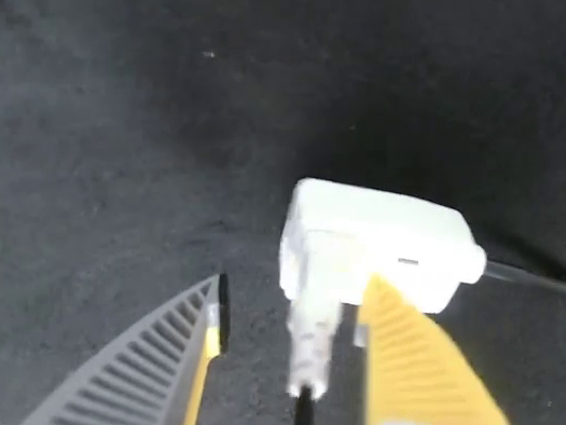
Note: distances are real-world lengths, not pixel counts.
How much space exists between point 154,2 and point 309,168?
0.191ft

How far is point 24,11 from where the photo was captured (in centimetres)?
11.2

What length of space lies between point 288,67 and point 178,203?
0.162 ft

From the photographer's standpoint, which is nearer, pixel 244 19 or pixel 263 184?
pixel 244 19

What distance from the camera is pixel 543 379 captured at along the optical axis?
19.0cm

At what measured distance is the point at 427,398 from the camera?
0.088 metres

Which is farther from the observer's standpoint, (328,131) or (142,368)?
(328,131)

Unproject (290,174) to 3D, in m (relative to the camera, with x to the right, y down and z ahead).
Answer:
(0.002, -0.011, 0.139)

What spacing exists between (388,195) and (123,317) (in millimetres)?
94

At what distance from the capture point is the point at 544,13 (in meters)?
0.123

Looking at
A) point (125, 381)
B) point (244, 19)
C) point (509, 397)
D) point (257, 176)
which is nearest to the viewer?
point (125, 381)

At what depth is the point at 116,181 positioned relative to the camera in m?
0.136

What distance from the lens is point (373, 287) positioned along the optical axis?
0.408 ft

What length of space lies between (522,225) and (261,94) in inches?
3.52

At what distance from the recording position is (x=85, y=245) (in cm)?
14.6

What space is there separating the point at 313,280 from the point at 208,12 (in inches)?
2.70

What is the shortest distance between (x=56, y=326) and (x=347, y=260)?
102mm

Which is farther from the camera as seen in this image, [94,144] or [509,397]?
[509,397]

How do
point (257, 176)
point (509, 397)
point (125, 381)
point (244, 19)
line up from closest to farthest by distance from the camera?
1. point (125, 381)
2. point (244, 19)
3. point (257, 176)
4. point (509, 397)

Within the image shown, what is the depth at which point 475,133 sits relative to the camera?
0.138 m

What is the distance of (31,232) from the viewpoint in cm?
14.2

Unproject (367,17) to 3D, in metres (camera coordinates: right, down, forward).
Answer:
(0.020, -0.047, 0.120)

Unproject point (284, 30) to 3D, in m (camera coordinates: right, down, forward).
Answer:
(0.000, -0.044, 0.120)
